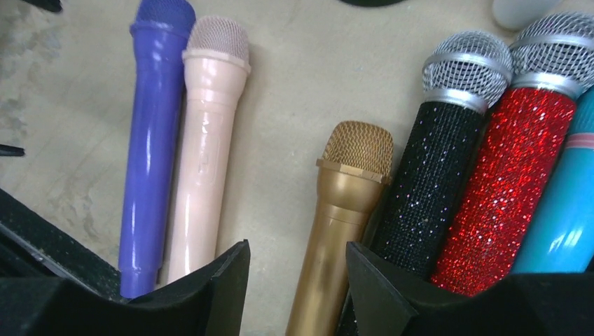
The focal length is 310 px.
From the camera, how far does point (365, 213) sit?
7.48 inches

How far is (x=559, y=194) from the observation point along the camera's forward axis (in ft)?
0.577

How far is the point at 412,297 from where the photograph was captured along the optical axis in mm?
72

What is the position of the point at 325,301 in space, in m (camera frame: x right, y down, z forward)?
(0.015, 0.082, 0.192)

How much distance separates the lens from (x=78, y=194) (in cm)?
27.4

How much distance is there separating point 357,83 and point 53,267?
0.313 m

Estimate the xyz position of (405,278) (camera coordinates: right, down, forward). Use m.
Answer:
(0.031, 0.032, 0.091)

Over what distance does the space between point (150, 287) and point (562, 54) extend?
1.017 feet

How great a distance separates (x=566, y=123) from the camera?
17.1cm

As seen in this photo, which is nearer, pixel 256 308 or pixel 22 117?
pixel 256 308

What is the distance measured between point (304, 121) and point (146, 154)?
12.1cm

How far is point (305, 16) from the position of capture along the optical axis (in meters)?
0.244

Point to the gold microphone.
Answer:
[343,210]

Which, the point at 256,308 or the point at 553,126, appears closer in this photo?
the point at 553,126

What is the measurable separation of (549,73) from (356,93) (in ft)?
0.381

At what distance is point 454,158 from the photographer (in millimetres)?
180

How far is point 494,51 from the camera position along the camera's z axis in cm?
17.1

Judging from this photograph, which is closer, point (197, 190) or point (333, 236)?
point (333, 236)
